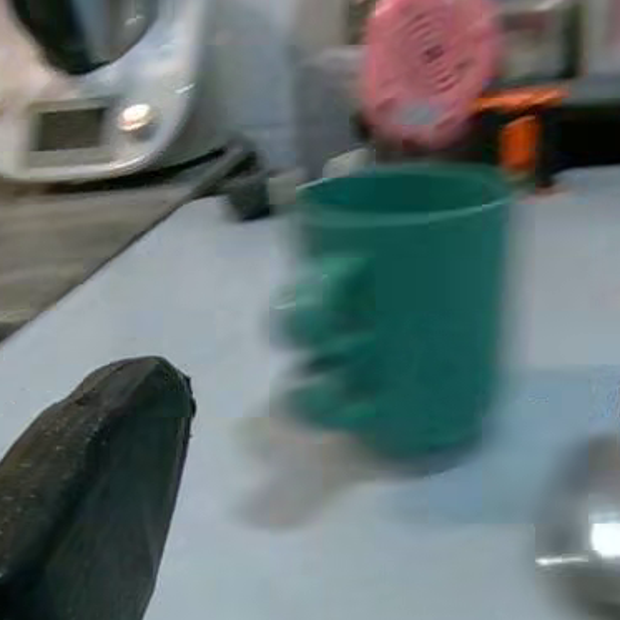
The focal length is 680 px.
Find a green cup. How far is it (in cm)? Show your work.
Position in the image: (393, 308)
Edge pixels: (285, 300), (501, 316)
Span in the image = sqrt((501 - 285)^2 + (316 - 300)^2) = 217 px
Physical span: about 7.0 cm
Depth = focal length * physical span / span in the image = 680 * 7.0 / 217 = 21.9 cm
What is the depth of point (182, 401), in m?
0.096
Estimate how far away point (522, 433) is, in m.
0.241
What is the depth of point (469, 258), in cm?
20.0
